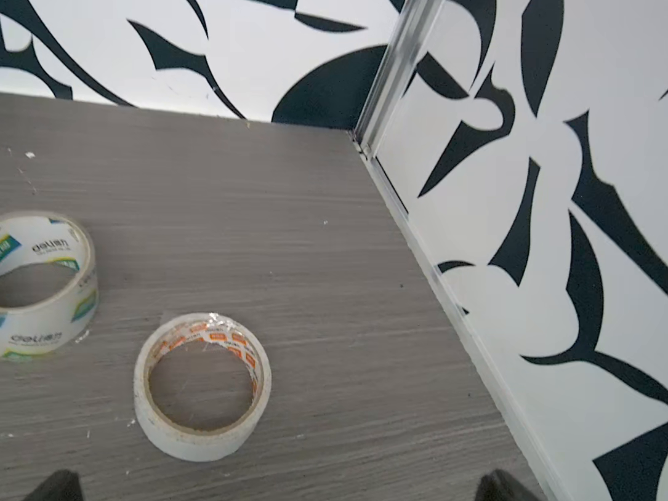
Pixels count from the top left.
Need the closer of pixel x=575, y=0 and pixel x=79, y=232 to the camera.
pixel x=79, y=232

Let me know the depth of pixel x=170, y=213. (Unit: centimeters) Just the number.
38.9

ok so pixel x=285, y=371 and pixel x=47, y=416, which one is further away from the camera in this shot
pixel x=285, y=371

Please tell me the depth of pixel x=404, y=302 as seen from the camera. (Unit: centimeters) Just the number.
41.8

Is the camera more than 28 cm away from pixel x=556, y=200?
yes

